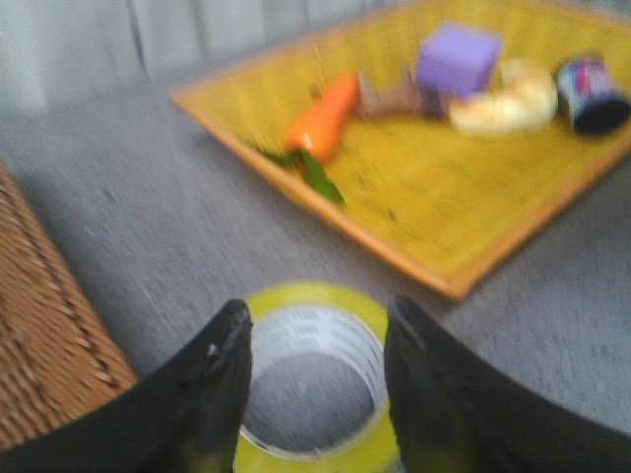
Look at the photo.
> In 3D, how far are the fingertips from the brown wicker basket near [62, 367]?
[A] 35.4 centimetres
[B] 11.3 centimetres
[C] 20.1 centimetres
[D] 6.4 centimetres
C
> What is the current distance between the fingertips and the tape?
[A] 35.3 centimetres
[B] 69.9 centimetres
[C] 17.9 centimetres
C
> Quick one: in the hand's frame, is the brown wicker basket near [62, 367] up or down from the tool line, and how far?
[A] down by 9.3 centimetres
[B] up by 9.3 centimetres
A
